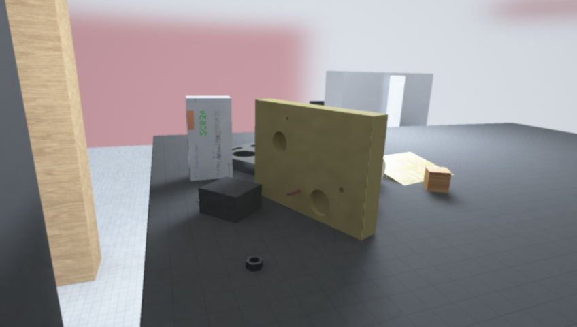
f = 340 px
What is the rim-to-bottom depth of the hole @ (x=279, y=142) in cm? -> 1.3
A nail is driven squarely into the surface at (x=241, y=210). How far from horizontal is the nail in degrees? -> 0
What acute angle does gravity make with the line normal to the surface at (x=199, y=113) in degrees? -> 90
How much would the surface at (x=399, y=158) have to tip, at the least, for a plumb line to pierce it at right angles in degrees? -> 11
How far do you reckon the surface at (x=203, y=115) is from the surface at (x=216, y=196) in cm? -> 18.7
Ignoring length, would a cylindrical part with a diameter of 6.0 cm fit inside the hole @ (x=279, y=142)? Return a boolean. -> False
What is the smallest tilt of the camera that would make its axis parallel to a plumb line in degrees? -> 74
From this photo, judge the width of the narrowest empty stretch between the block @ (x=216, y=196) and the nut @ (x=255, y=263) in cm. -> 9.8
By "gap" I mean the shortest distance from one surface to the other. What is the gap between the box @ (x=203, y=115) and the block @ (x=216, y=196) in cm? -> 10.1
